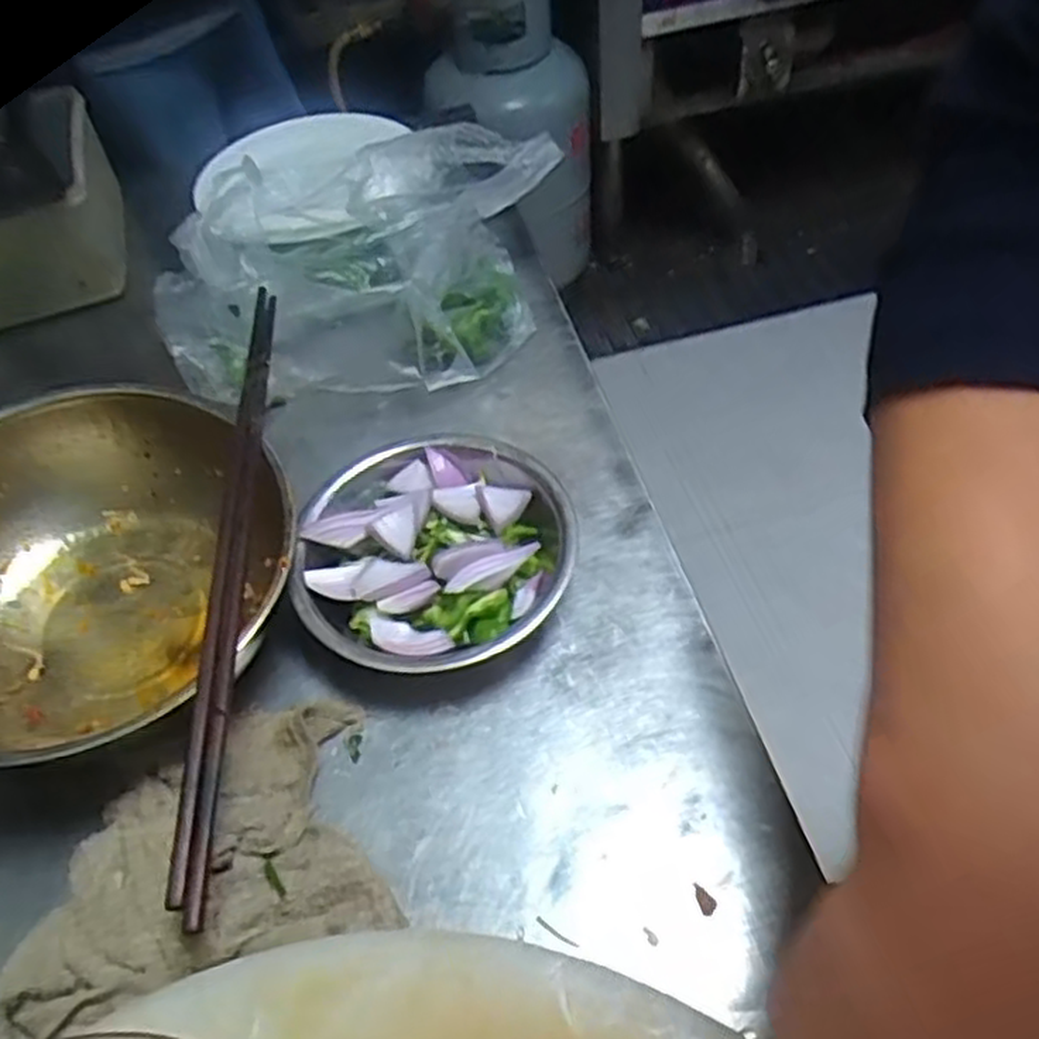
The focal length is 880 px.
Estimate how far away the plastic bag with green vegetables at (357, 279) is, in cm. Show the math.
Edge pixels: (153, 294), (516, 272)
True span ≈ 28.1 cm
Apparent span = √((516 − 153)² + (294 − 272)²) = 364 px
Depth = focal length × true span / apparent span = 880 × 28.1 / 364 = 67.9 cm
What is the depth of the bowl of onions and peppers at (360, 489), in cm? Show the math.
Edge pixels: (293, 557), (576, 557)
True span ≈ 17.4 cm
Apparent span = 576 − 293 = 283 px
Depth = focal length × true span / apparent span = 880 × 17.4 / 283 = 54.1 cm
